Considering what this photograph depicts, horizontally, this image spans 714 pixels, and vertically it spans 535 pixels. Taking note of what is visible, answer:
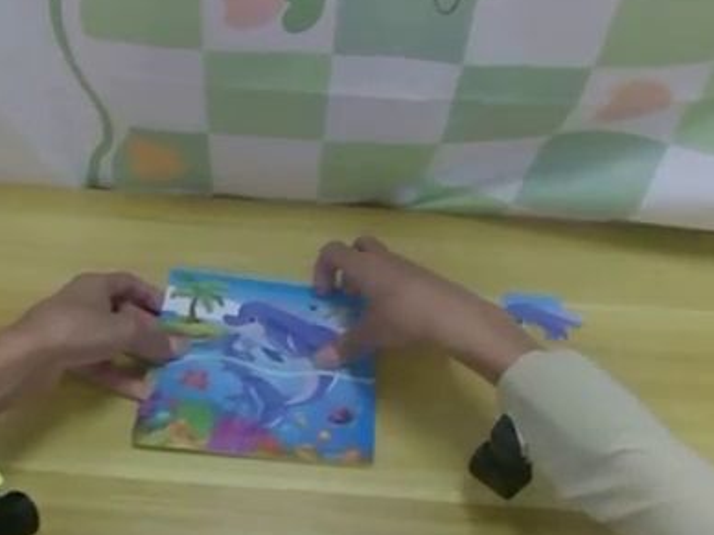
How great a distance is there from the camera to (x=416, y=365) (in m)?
0.590

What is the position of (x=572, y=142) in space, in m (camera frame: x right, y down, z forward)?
(0.159, -0.105, 0.665)

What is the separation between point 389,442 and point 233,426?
98mm

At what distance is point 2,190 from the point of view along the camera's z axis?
0.698 metres

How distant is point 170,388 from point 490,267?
0.868ft

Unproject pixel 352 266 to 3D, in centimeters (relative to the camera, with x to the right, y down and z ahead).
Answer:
(-0.4, -0.2, 60.0)

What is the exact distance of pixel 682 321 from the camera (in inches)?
26.34

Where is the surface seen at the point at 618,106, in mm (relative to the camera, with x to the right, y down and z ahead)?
(178, -123, 612)

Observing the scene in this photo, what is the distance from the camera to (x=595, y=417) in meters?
0.447

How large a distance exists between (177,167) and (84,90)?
0.103 meters

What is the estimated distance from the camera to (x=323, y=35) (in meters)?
0.554

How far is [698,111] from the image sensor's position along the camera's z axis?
62.2 centimetres

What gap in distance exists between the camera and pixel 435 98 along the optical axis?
0.596 metres

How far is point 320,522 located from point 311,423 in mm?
69

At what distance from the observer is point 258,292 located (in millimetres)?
634

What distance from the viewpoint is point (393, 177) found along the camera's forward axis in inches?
27.00

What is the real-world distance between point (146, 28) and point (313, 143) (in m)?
0.155
